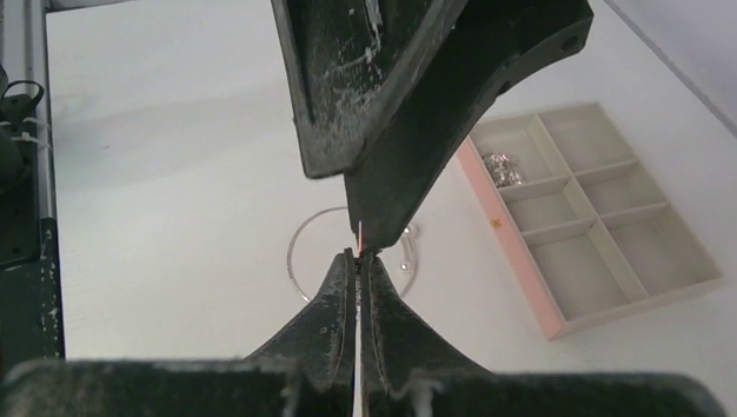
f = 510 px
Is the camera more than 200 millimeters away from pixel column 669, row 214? Yes.
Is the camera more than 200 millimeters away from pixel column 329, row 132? No.
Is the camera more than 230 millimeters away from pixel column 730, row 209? Yes.
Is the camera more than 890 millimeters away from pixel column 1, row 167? No.
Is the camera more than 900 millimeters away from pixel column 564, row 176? No.
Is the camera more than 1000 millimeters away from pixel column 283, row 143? No.
